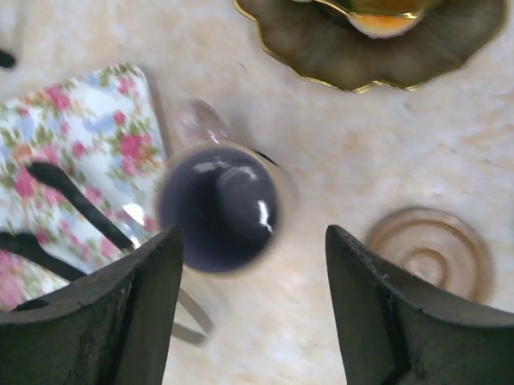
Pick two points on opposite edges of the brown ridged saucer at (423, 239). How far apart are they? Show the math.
Actual size ~ 9.9 cm
Edge pixels: (384, 218), (491, 275)
Size in the image = sqrt((491 - 384)**2 + (275 - 218)**2) = 121 px
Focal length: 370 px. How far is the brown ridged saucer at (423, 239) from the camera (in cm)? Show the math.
Depth = focal length * actual size / size in the image = 370 * 9.9 / 121 = 30.3 cm
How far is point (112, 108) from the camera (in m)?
0.371
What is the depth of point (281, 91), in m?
0.349
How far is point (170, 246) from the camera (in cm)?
12.4
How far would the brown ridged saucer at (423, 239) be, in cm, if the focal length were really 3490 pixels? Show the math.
Depth = focal length * actual size / size in the image = 3490 * 9.9 / 121 = 285.5 cm
